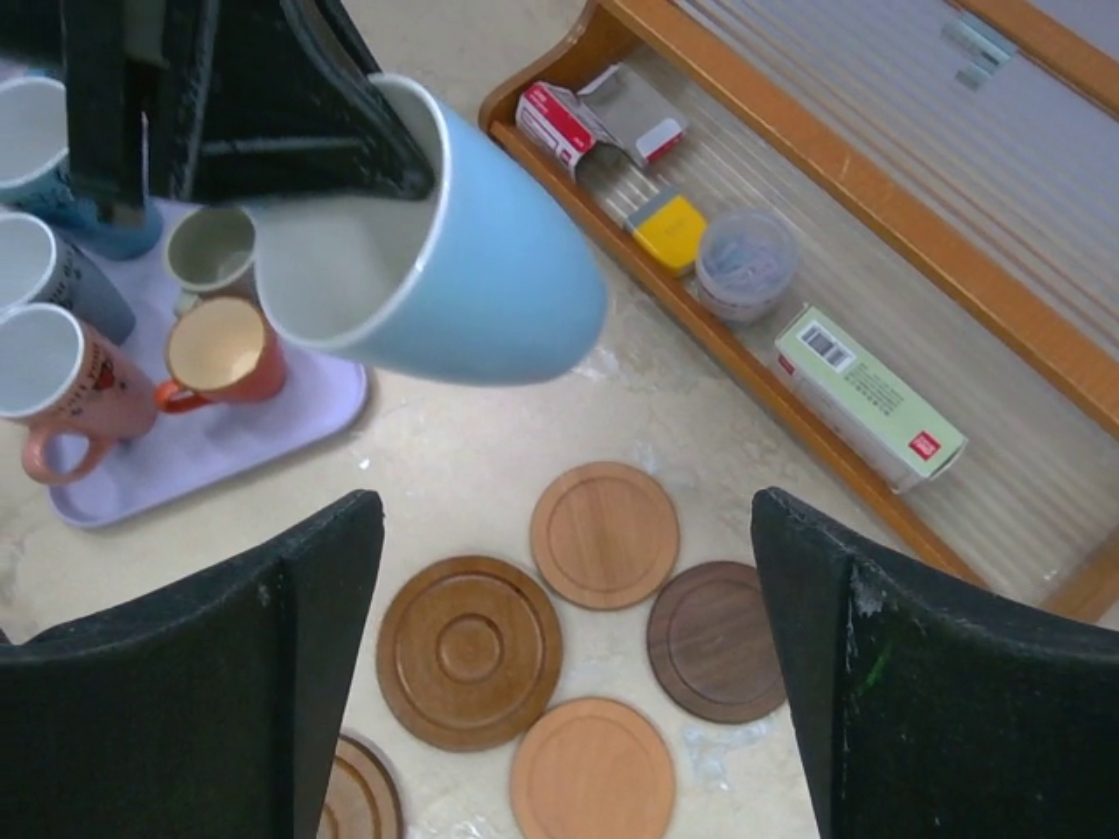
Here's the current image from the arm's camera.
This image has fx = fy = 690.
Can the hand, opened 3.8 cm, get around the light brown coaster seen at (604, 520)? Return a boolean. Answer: False
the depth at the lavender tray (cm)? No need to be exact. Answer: 45
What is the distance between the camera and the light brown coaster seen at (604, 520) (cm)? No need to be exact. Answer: 42
